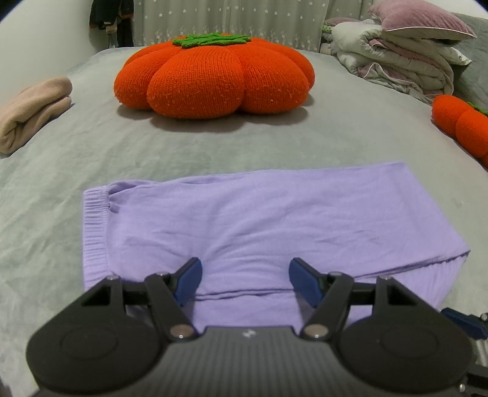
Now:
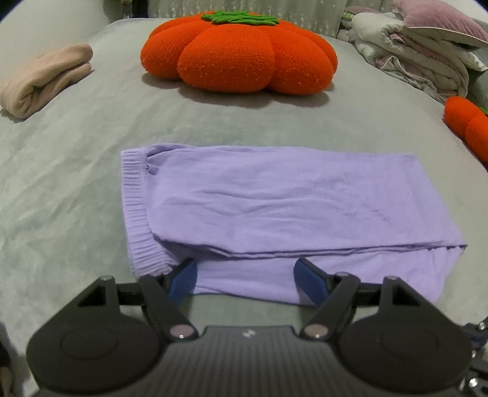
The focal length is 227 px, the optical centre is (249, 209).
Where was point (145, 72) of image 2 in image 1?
[120, 104]
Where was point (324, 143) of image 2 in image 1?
[300, 162]
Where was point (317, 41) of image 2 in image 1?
[291, 55]
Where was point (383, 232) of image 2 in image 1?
[369, 256]
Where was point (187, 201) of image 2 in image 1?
[144, 240]
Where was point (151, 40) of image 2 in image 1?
[122, 71]
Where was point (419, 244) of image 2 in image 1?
[414, 263]
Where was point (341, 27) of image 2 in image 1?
[322, 40]
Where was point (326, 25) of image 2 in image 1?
[308, 41]
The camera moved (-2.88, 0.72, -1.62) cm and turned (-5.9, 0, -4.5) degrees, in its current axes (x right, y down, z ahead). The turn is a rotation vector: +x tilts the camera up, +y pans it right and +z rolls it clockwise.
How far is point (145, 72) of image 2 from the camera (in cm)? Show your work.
Match in image 1: (120, 104)
Lens distortion: too large to triangulate
Depth ≈ 34.5 cm
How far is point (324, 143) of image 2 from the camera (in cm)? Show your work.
Match in image 1: (300, 162)
Lens distortion: too large to triangulate
Depth ≈ 26.2 cm
